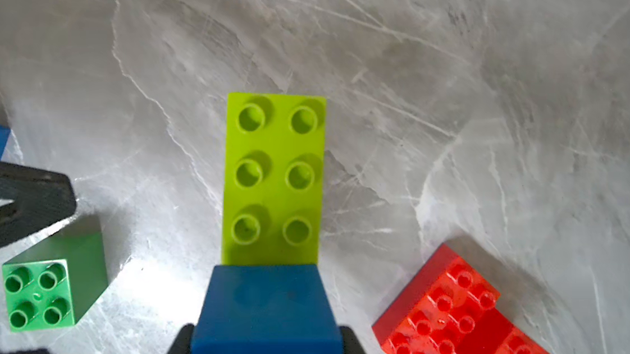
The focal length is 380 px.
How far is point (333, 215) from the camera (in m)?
0.22
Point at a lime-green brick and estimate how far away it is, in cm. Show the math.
Pixel: (275, 175)
Opposite edges: (224, 178), (322, 183)
Span in pixels = √((322 - 224)² + (183 - 178)²) = 98 px
True span ≈ 3.1 cm
Distance = focal length × true span / span in pixels = 380 × 3.1 / 98 = 12.0 cm
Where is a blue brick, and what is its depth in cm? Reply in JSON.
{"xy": [263, 298], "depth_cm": 9.7}
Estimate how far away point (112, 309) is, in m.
0.22
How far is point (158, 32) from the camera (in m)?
0.21
